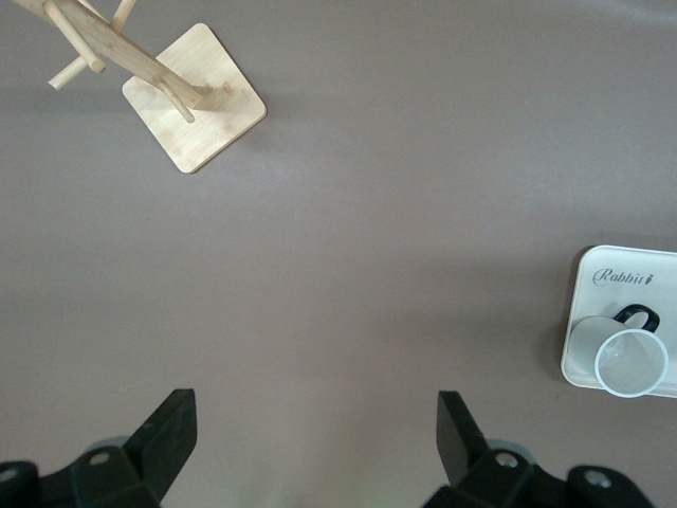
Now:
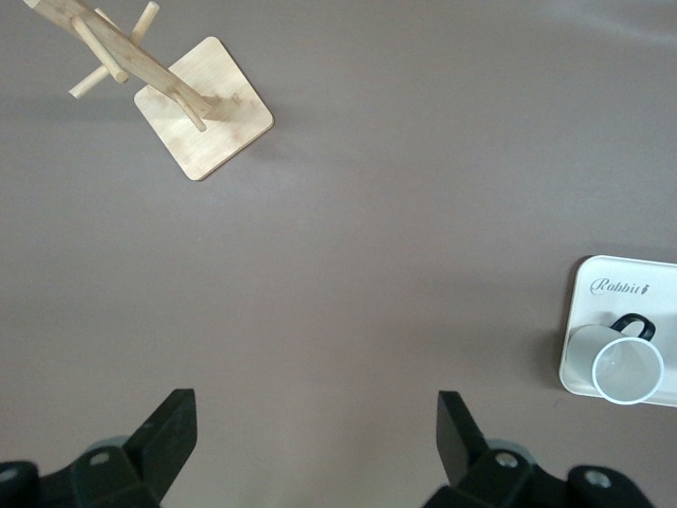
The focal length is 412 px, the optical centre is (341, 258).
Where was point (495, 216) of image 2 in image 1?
[495, 206]
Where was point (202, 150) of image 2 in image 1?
[193, 142]
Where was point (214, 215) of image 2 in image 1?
[207, 208]
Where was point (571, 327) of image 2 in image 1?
[573, 319]
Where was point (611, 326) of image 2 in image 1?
[615, 317]
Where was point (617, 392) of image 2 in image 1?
[620, 384]
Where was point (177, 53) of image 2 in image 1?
[163, 41]
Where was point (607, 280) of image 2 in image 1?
[610, 271]
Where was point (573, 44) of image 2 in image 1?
[576, 26]
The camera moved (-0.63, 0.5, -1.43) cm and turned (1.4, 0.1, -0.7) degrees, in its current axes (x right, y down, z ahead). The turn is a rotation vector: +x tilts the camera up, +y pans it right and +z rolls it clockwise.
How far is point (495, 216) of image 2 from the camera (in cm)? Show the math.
In image 1: (495, 206)
Lens distortion: small
Corrected for the turn = (495, 206) rotated by (-1.4, -0.1, 0.7) degrees = (494, 218)
Disparity in y = 218 - 216 = 2 px, too small to triangulate
Depth ≈ 63.0 cm
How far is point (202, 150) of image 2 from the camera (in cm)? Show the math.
In image 1: (193, 142)
Lens distortion: small
Corrected for the turn = (193, 142) rotated by (-1.4, -0.1, 0.7) degrees = (195, 151)
Disparity in x = 195 - 202 = -7 px, too small to triangulate
Depth ≈ 63.5 cm
